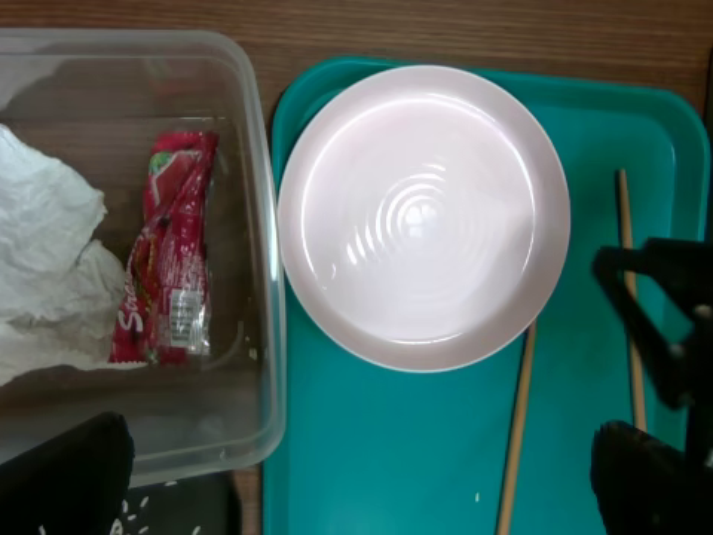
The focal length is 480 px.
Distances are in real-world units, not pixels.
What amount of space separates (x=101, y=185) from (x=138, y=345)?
0.106 m

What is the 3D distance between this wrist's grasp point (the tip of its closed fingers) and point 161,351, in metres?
0.206

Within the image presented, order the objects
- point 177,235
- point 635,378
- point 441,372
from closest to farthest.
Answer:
1. point 177,235
2. point 441,372
3. point 635,378

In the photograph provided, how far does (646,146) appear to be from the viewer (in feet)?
1.121

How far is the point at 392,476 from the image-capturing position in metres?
0.323

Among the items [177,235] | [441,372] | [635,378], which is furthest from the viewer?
[635,378]

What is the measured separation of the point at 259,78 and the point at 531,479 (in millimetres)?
328

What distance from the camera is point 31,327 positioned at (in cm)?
25.9

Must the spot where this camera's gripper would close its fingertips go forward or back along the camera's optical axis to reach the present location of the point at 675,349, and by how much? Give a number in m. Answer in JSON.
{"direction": "forward", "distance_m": 0.121}

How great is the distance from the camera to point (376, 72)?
0.976 feet

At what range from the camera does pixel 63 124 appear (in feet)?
0.907

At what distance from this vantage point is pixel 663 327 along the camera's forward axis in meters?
0.351

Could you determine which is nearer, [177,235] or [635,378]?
[177,235]

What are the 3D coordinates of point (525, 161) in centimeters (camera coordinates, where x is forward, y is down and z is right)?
(31.4, -7.0, 11.1)

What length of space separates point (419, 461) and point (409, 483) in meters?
0.017

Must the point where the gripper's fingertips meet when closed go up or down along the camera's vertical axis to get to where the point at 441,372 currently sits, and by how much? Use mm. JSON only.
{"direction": "down", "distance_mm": 33}

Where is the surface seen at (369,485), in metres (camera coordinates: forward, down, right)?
(0.321, 0.145, 0.009)

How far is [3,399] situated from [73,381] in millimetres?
39

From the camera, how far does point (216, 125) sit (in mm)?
290

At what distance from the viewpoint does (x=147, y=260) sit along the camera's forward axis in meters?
0.259

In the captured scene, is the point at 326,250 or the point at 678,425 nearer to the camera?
the point at 326,250

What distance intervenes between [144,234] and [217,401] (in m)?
0.103

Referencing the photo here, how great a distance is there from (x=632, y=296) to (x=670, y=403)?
0.052 m

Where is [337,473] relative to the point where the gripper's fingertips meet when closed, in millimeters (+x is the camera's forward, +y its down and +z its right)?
(221, 101, -13)

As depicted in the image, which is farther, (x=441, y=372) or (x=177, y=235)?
(x=441, y=372)

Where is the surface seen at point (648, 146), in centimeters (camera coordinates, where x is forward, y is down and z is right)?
(34.2, -8.7, 21.0)

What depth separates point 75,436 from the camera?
0.080 meters
